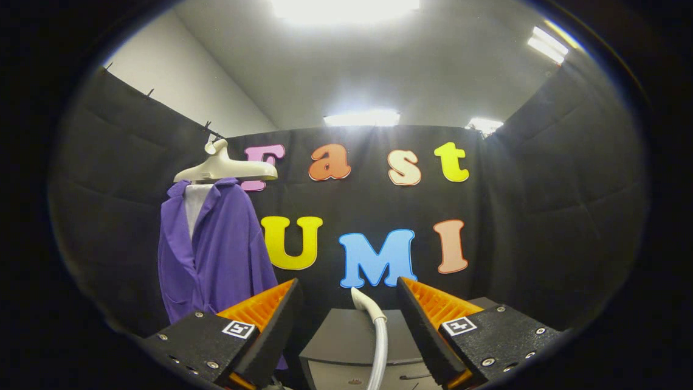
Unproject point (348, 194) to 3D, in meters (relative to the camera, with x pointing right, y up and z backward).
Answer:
(0.008, 0.003, -0.975)

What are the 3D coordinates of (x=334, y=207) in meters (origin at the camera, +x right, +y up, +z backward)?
(-0.057, -0.067, -0.956)

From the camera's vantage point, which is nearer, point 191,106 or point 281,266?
point 281,266

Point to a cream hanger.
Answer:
[225, 167]

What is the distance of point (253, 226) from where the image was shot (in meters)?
0.403

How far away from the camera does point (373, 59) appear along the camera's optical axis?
1590 millimetres

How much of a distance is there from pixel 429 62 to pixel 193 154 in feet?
7.627

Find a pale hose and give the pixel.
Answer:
[377, 349]

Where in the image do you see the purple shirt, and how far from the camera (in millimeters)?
[219,255], 355 millimeters

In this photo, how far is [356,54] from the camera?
5.035ft

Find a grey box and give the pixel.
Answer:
(341,358)

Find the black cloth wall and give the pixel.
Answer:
(548, 212)

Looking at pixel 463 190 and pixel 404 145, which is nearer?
pixel 463 190

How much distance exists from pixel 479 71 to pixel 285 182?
93.47 inches

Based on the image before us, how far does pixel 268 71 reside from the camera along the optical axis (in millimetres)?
1737

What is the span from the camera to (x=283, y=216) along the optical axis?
94.5cm

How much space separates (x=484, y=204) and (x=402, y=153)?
0.524m

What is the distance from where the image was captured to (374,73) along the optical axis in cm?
180.4

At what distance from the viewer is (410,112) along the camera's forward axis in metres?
2.442

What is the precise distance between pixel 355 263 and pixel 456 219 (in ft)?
1.708

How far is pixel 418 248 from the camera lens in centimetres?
81.9

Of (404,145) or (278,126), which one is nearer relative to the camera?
(404,145)
